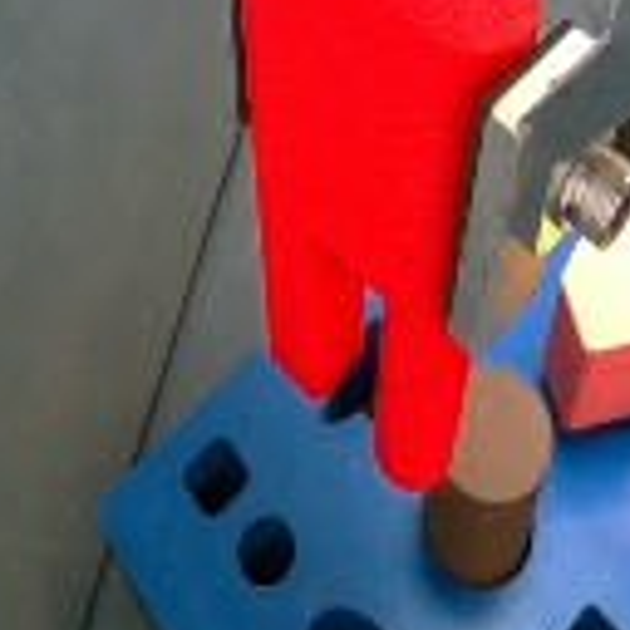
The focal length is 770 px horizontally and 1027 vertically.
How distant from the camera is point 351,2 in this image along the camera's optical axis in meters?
0.12

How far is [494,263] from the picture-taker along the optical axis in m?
0.12

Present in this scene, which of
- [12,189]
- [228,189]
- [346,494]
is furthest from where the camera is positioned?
[228,189]

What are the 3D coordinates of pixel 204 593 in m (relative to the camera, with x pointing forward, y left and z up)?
(0.289, 0.042, -0.079)

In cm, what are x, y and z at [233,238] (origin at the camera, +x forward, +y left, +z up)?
(43.6, 4.6, 3.2)

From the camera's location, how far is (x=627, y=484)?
0.981ft

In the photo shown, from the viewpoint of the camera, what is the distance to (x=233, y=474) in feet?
1.11

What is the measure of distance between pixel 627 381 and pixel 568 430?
0.03 meters

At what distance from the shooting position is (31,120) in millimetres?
367

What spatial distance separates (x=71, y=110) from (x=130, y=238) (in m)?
0.06

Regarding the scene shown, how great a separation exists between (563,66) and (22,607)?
0.937 feet

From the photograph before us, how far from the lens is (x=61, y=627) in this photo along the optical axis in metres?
0.32

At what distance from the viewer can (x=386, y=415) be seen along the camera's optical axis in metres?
0.17

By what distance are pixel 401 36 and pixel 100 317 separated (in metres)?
0.28

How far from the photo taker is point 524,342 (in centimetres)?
33.2

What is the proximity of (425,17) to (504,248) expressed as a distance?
27 mm

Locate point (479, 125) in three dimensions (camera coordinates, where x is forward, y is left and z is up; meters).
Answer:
(0.109, -0.023, 0.020)

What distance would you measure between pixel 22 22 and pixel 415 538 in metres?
0.26

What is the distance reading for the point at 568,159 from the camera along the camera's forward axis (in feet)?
0.34

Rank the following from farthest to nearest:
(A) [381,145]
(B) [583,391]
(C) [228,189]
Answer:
1. (C) [228,189]
2. (B) [583,391]
3. (A) [381,145]

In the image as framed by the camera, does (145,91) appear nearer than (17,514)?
No

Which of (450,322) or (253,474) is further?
(253,474)

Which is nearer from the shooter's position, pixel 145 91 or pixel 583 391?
pixel 583 391
